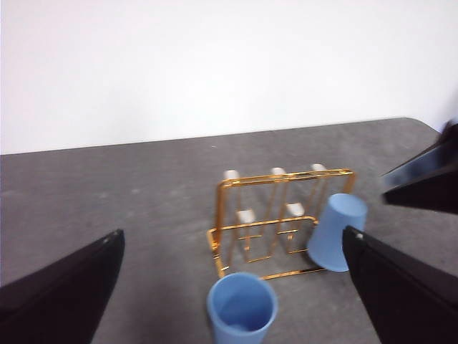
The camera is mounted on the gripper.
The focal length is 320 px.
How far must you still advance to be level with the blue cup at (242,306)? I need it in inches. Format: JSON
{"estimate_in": 9.5}
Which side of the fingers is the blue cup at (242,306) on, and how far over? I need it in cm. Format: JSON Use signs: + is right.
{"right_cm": 1.1}
